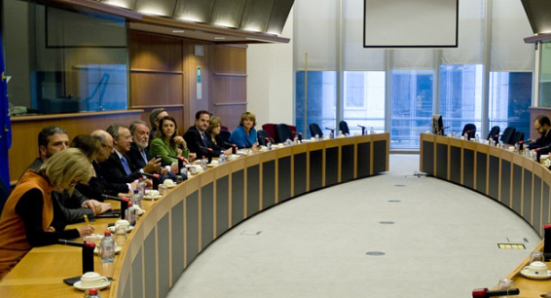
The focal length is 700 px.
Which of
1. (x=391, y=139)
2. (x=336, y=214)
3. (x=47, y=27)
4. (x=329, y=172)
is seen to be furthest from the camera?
(x=391, y=139)

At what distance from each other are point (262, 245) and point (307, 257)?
0.65m

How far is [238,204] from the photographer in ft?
26.2

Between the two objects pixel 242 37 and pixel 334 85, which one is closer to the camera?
pixel 242 37

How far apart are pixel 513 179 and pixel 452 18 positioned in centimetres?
563

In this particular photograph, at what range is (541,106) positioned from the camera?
12364 millimetres

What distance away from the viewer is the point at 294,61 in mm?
15888

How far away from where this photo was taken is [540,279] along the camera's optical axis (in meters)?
3.35

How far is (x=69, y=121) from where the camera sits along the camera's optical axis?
751 cm

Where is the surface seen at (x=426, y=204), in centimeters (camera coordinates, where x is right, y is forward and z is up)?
(205, 952, -76)

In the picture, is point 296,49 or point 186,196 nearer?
point 186,196

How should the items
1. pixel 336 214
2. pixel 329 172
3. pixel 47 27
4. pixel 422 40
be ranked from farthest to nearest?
1. pixel 422 40
2. pixel 329 172
3. pixel 336 214
4. pixel 47 27

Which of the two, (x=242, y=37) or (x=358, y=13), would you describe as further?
(x=358, y=13)

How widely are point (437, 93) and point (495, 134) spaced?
4166 millimetres

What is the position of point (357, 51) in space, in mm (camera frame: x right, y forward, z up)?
(1852, 15808, 2203)

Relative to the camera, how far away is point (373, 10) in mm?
13998

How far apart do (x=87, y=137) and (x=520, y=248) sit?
4.40 meters

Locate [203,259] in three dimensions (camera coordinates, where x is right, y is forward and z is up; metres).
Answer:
(-0.66, 6.48, -1.01)

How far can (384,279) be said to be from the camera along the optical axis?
229 inches

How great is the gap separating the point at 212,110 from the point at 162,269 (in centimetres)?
791

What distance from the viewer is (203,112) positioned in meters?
8.69

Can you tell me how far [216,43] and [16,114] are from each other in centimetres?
676

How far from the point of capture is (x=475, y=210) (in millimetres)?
9112
